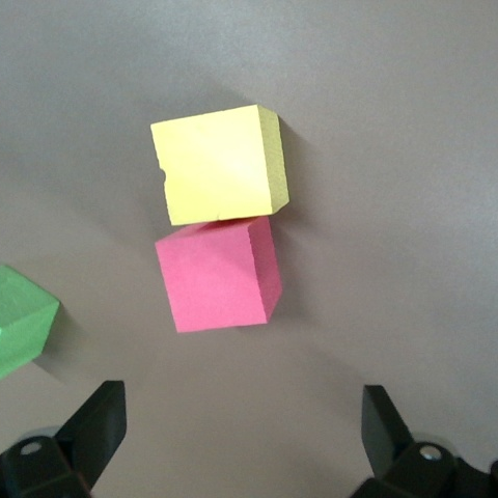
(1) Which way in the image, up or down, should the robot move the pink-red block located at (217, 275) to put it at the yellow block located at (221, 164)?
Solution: up
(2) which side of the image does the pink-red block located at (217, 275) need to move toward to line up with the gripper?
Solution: right
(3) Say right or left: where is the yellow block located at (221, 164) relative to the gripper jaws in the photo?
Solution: left
